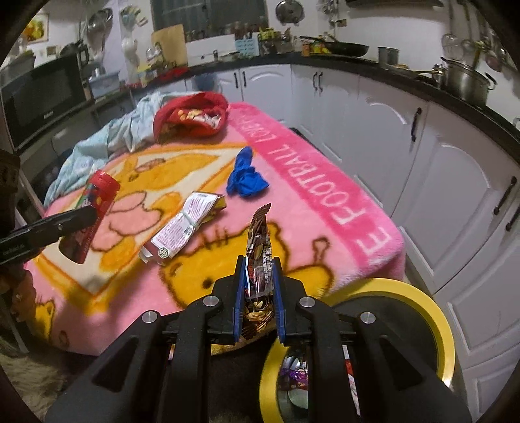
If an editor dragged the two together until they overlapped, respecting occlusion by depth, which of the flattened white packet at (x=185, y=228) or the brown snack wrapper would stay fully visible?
the brown snack wrapper

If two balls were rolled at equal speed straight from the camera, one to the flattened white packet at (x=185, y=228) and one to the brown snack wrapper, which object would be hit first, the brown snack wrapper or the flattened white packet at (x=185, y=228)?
the brown snack wrapper

